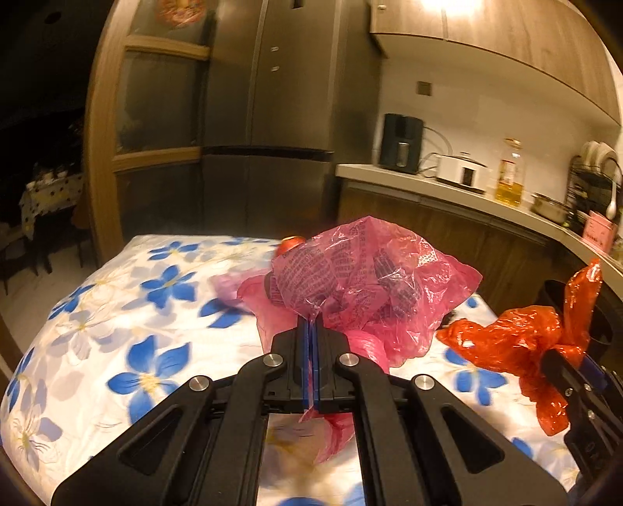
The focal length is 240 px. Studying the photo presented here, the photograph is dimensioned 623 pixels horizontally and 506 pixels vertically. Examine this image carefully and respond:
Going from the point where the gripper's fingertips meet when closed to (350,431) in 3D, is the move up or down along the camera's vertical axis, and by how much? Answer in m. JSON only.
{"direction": "down", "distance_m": 0.050}

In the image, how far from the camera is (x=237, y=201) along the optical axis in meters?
1.062

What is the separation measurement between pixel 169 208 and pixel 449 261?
4.349 ft

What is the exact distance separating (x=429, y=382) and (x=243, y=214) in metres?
1.088

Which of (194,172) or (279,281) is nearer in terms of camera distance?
(279,281)

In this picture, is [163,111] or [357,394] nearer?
[357,394]

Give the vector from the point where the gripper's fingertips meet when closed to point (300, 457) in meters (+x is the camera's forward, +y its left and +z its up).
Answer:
(0.005, 0.007, -0.121)

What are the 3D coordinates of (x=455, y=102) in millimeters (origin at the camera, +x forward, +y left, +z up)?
(988, -835, 879)

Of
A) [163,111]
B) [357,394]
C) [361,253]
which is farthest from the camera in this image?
[163,111]

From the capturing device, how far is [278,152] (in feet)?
2.888

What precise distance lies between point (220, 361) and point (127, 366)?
105 mm

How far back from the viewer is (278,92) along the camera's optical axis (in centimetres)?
78.0

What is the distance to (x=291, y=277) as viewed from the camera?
11.1cm

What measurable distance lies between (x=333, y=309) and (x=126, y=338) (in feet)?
0.820

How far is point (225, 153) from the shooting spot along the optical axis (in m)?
1.019

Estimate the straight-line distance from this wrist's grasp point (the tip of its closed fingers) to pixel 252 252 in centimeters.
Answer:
33.7

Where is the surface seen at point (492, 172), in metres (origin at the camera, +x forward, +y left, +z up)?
(1.023, -1.043, 0.473)

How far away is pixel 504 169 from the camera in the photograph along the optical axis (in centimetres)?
84.6

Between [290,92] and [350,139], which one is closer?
[290,92]

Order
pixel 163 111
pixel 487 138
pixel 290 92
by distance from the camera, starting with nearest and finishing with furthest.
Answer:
1. pixel 290 92
2. pixel 163 111
3. pixel 487 138

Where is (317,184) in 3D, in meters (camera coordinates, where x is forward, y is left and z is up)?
(0.856, -0.028, 0.259)

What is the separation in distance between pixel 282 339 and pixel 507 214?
93.6 cm

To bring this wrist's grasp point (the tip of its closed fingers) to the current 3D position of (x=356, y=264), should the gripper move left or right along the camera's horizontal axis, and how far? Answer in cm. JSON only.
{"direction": "right", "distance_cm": 2.2}

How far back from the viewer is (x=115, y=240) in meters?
0.843

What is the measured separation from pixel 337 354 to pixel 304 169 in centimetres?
85.0

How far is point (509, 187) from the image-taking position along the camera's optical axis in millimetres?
843

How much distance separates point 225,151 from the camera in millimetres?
1016
